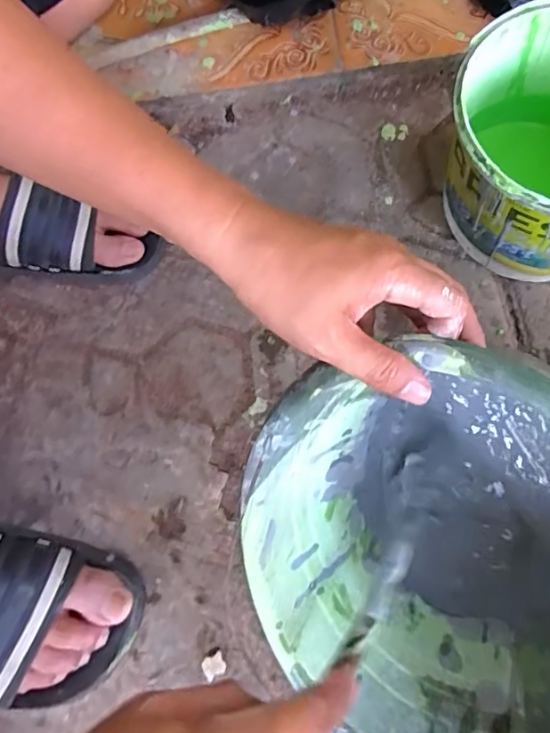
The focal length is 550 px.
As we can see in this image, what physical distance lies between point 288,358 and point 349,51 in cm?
34.2

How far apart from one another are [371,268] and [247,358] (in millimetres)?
297

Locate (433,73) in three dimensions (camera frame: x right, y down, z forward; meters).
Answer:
(0.179, -0.332, 0.532)

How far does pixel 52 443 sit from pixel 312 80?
425 millimetres

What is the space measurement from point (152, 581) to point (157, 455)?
3.62 inches

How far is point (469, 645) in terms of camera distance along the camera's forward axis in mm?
417

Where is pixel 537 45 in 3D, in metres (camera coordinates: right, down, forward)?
(0.218, -0.266, 0.369)

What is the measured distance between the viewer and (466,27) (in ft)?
1.652

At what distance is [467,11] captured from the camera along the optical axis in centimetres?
50.5

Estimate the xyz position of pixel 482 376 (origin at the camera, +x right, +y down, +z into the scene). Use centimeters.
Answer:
(10.8, 0.1, 27.5)

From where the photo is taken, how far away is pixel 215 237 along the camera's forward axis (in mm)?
269

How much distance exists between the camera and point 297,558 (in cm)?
41.5

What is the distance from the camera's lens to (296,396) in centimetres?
34.5

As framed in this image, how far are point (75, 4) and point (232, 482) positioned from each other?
15.51 inches

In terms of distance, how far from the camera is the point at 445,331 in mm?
285

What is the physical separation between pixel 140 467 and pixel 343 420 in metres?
0.220

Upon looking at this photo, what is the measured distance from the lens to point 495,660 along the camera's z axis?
403 mm

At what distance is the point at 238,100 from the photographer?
1.879ft
